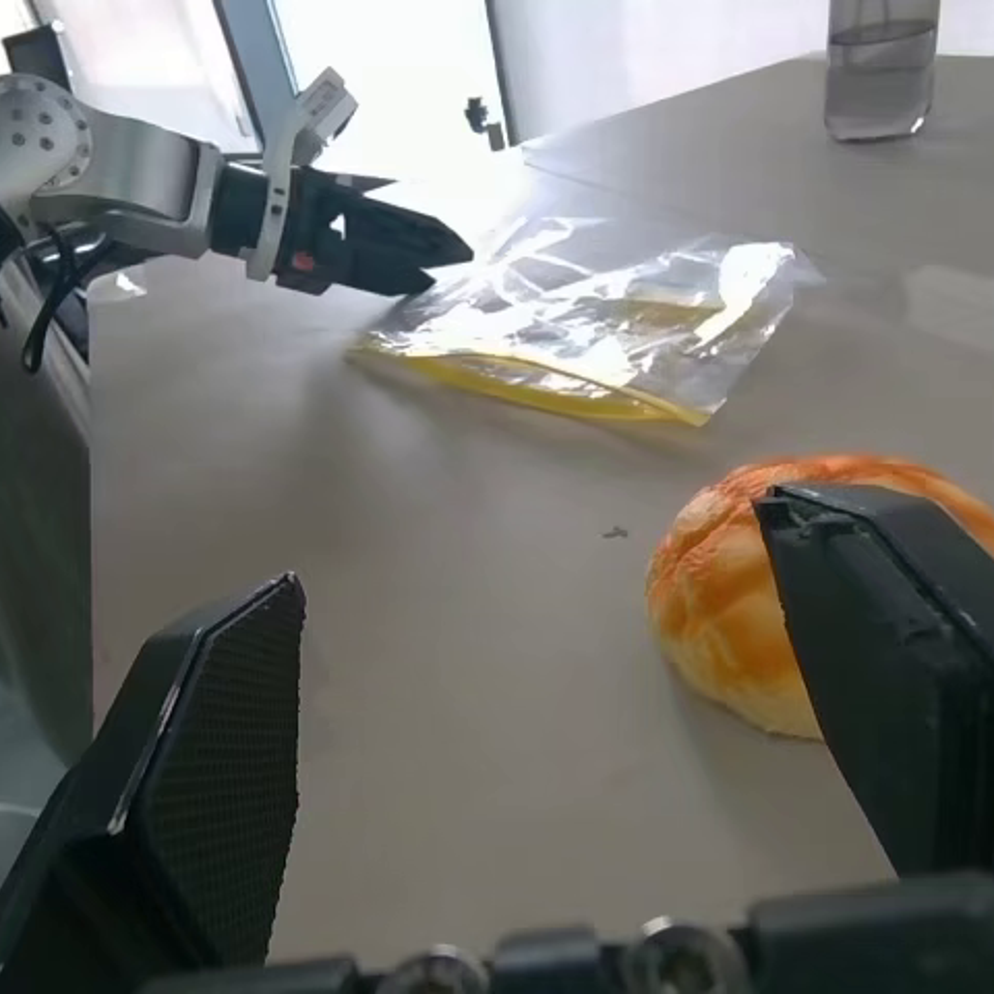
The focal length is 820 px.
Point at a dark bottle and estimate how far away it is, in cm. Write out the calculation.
Position in the image: (881, 69)
Opposite edges: (827, 68), (932, 73)
Span in pixels = √((932 − 827)² + (73 − 68)²) = 105 px
Actual span ≈ 6.5 cm
Depth = focal length × actual span ÷ span in pixels = 820 × 6.5 ÷ 105 = 50.8 cm
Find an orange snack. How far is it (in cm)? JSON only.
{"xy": [723, 601], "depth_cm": 21.0}
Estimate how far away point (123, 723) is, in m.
0.069
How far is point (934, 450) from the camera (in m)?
0.284
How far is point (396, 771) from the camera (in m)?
0.221
